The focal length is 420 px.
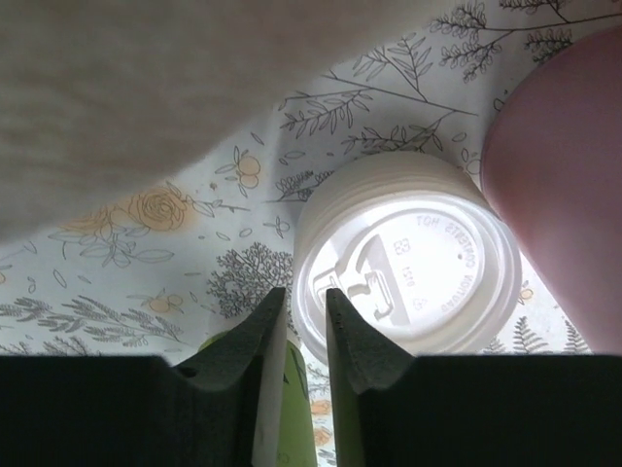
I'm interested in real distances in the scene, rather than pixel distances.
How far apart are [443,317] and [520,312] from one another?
99 millimetres

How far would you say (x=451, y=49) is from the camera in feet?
0.549

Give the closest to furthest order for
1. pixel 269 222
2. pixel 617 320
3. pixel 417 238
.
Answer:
pixel 617 320 < pixel 417 238 < pixel 269 222

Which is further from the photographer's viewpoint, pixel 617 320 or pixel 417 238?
pixel 417 238

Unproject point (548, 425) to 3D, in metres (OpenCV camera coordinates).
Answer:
(0.018, 0.014, 0.030)

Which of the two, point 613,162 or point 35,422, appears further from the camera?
point 613,162

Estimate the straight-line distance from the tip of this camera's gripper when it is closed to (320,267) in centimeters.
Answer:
1.7

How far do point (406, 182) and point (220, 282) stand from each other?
0.127m

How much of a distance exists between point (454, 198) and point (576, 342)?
0.617ft

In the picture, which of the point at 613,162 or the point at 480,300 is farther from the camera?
the point at 480,300

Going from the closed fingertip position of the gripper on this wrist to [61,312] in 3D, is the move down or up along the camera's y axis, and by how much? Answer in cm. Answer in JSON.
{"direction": "down", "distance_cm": 2.7}

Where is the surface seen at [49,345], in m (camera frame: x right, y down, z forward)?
(-0.166, 0.071, 0.263)

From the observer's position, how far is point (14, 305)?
24.4 centimetres

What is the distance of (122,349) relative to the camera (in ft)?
0.871

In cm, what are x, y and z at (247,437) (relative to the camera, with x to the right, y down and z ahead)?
(-1.0, 3.2, 6.5)

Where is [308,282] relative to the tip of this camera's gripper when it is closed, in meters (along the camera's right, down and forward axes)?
(0.000, -0.001, 0.016)

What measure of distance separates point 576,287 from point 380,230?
2.68 inches

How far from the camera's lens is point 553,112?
0.512 feet

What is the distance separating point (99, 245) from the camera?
22.0 centimetres

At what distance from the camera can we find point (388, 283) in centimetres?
17.2

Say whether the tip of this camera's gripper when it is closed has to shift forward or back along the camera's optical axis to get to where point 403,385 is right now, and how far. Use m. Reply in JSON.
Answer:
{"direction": "back", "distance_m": 0.108}

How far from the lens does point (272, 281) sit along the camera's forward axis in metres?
0.235

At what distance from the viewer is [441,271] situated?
0.170m

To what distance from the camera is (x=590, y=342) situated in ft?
0.456

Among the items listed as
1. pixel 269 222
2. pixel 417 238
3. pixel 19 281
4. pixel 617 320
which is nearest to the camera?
pixel 617 320

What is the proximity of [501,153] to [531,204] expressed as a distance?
33mm

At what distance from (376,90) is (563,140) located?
0.074 metres
